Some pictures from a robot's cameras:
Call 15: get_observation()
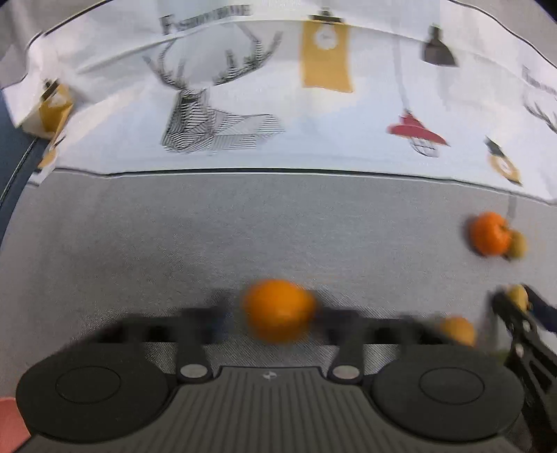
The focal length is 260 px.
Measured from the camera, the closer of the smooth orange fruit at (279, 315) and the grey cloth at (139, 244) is the smooth orange fruit.
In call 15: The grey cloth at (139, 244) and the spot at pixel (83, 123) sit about 24.0 centimeters from each other.
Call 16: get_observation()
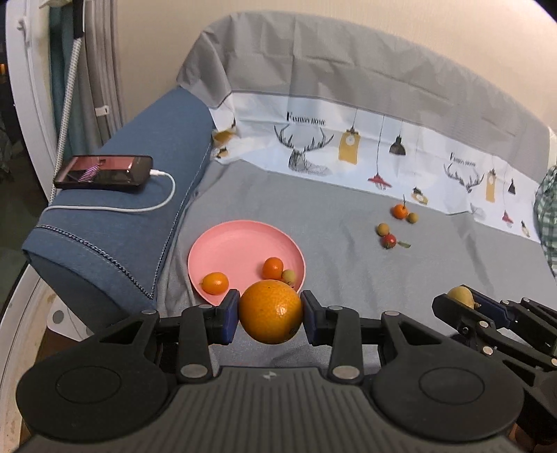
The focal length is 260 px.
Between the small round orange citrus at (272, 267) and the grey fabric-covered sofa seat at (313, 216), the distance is 20.8 centimeters.
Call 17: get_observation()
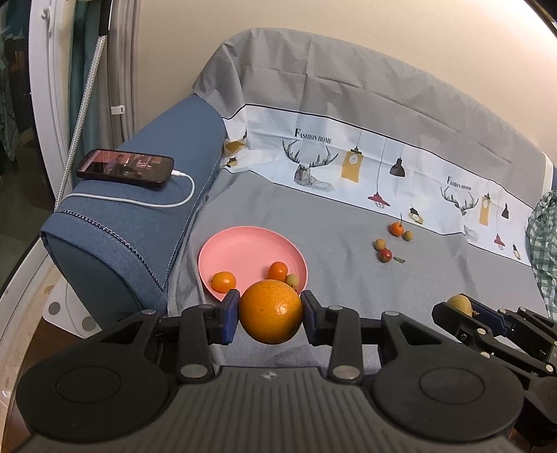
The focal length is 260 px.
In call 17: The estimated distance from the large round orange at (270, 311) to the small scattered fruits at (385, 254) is 52.6 centimeters.
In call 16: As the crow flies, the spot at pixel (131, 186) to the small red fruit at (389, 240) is 51.3 centimeters.
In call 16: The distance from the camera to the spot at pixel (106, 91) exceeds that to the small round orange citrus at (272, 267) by 28.4 centimeters.
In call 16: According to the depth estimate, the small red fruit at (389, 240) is 53.5 centimeters from the camera.
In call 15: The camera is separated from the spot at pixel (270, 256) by 17.7 centimeters.
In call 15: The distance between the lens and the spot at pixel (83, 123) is 26.4 centimeters.
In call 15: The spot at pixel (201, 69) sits 26.9 centimeters from the camera.
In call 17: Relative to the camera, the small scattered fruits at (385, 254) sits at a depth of 57.4 centimeters.
